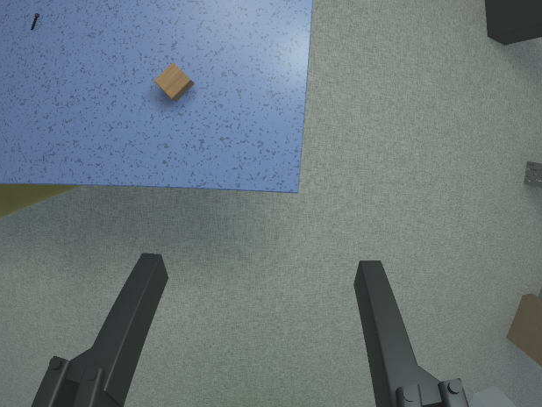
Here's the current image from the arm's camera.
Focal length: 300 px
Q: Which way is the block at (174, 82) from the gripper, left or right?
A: left
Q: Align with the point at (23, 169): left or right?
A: left
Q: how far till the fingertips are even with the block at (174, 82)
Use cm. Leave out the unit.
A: 23.8
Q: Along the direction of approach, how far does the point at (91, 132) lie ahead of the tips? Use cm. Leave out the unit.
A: 23.3
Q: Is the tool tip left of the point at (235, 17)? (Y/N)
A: N
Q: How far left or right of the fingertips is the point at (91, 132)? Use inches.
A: left 9.3
